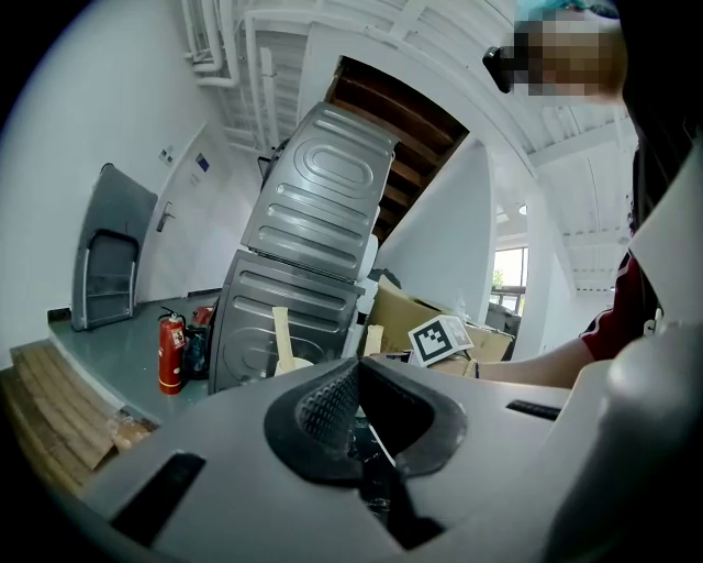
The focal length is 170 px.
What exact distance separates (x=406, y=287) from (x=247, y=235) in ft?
4.81

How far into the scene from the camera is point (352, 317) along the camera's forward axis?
0.67 metres

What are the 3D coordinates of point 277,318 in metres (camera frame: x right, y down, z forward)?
(-0.152, 0.078, 0.307)

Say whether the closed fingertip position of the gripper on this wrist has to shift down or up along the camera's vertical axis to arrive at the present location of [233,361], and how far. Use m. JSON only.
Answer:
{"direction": "down", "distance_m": 0.263}

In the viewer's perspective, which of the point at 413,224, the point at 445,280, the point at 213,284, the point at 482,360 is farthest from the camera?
the point at 213,284

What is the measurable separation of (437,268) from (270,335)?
1.30m

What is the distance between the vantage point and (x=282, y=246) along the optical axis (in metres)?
0.58

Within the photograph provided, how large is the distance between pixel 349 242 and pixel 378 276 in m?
0.77

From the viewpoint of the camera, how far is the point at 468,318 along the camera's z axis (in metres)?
0.65

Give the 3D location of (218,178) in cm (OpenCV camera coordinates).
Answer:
(-188.0, -139.1, 170.5)

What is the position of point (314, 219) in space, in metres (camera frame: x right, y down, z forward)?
(-0.152, -0.231, 0.612)

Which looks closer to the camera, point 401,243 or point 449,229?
point 449,229

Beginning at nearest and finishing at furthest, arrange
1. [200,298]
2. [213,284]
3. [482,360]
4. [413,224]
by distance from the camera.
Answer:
[482,360], [413,224], [200,298], [213,284]

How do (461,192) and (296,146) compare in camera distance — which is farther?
(461,192)

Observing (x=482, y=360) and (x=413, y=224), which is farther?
(x=413, y=224)

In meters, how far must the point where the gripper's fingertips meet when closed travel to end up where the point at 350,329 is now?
0.59

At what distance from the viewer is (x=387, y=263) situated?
2.17 metres

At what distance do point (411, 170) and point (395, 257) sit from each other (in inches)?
39.65

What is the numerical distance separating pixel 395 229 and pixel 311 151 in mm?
1638

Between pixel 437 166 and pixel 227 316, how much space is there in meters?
2.02

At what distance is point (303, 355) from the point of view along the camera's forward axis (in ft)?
2.01

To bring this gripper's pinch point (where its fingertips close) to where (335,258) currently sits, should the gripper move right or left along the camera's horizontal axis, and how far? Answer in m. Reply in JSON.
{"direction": "left", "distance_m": 0.080}

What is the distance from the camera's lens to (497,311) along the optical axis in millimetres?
1137

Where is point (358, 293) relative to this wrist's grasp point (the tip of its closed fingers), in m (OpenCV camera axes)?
(0.011, 0.004, 0.567)

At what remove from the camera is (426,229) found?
1584 millimetres

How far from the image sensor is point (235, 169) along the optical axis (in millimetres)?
1954

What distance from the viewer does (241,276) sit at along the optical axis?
0.53 metres
